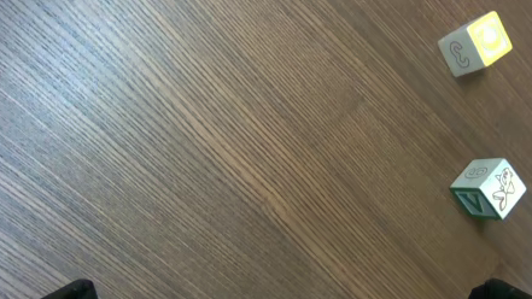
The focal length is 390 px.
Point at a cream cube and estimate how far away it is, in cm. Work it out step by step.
Position in the image: (487, 187)
Opposite edges: (467, 166), (510, 210)
Span in pixels = sqrt((510 - 467)**2 + (210 - 166)**2) = 62 px
Real span ~ 4.0 cm
Depth = focal length * real span / span in pixels = 390 * 4.0 / 62 = 25.2 cm
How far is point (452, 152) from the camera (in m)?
0.287
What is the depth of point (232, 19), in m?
0.239
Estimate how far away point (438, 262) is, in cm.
27.7
